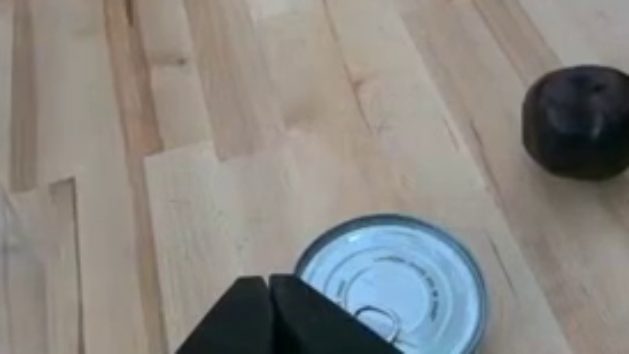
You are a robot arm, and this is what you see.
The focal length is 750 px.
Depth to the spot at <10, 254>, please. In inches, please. 16.0 in
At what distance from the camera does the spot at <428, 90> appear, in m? 0.445 m
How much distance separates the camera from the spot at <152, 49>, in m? 0.498 m
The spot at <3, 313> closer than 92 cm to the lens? Yes
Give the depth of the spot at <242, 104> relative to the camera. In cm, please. 45.7 cm
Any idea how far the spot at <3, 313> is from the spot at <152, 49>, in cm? 20.6 cm
